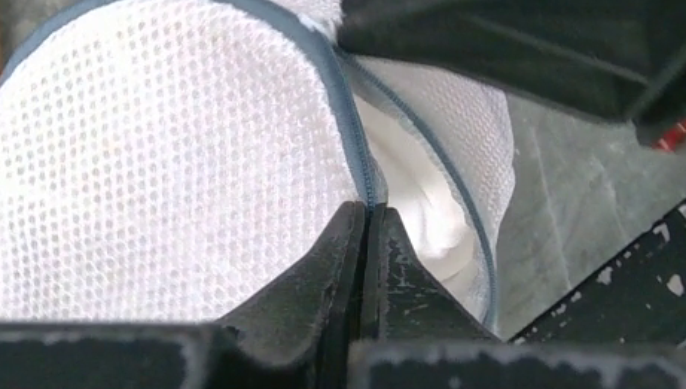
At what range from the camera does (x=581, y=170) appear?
0.343 meters

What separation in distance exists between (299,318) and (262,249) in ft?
0.319

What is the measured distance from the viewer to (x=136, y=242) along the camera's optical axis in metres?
0.192

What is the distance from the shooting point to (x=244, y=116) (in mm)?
171

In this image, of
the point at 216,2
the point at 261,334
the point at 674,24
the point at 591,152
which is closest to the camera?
the point at 261,334

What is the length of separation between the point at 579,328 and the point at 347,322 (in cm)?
30.3

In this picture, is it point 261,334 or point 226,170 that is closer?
point 261,334

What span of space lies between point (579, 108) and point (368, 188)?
5.9cm

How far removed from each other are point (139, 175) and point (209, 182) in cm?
2.1

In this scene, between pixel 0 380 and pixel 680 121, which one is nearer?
pixel 0 380

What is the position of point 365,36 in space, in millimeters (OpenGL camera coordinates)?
(6, 40, -161)

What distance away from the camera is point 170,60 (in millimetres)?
173

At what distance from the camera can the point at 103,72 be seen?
17.9 cm

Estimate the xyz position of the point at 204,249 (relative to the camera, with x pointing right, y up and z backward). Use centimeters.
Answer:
(-3.8, -1.5, -18.6)

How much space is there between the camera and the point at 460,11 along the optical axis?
14.6cm

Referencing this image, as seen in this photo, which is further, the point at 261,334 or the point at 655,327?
the point at 655,327

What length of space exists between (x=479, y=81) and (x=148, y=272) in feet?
0.358

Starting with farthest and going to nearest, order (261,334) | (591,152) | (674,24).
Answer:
(591,152) → (674,24) → (261,334)

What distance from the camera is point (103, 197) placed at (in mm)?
191

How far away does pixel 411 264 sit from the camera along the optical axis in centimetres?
10.5

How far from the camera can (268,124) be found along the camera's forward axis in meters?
0.169

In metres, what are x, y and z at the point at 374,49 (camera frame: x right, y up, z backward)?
(0.008, 0.038, -0.166)

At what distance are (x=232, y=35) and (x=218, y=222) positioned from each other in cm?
5.2
